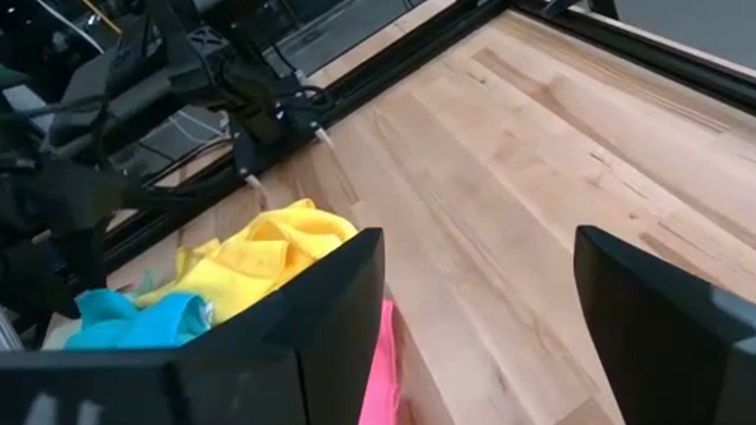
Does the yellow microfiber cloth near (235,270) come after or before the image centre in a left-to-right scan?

Before

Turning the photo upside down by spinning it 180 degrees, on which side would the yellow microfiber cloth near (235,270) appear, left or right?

Right

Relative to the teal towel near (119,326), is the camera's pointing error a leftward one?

No

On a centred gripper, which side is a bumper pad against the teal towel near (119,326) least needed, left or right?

Right

